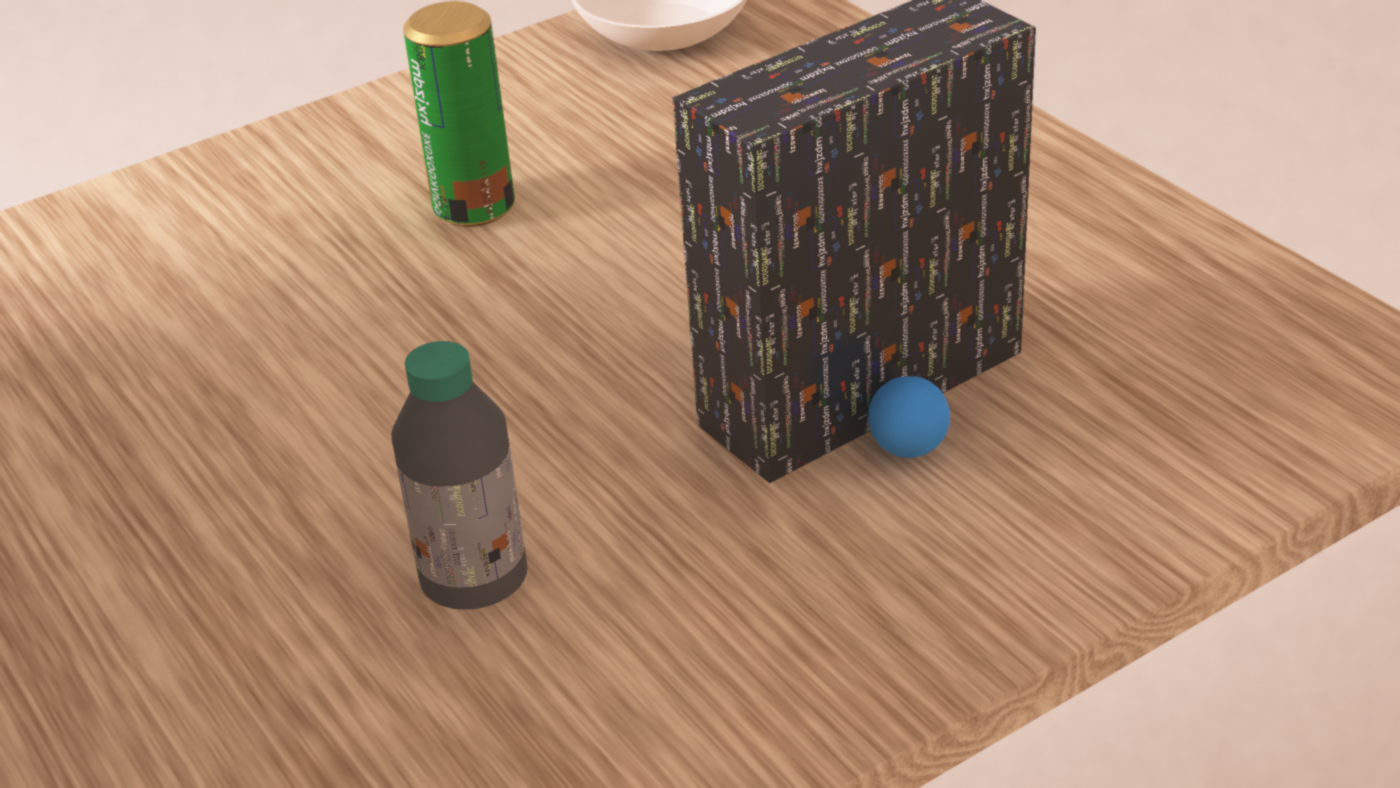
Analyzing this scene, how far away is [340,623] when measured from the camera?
0.988 m

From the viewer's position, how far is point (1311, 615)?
198.2cm

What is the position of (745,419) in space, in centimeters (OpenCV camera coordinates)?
(2.4, 1.3, 104.5)

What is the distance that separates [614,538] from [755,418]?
0.311 ft

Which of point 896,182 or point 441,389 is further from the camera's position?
point 896,182

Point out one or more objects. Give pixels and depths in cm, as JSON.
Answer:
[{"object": "box", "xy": [854, 223], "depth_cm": 99.6}, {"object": "can", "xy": [460, 112], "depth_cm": 121.8}]

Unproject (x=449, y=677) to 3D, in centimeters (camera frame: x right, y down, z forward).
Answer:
(-11.9, 13.4, 95.3)

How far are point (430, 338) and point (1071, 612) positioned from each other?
42.0 centimetres

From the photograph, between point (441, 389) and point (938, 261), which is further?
point (938, 261)

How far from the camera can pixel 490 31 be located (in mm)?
1209

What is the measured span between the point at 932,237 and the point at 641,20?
50.7 cm

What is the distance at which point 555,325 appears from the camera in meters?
1.180

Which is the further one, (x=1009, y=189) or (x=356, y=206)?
(x=356, y=206)

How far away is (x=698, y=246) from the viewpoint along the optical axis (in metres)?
1.012

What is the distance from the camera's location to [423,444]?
935 millimetres

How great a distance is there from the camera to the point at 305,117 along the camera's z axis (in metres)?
1.398

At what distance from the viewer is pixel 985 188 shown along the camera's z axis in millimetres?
1044

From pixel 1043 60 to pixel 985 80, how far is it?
1971mm
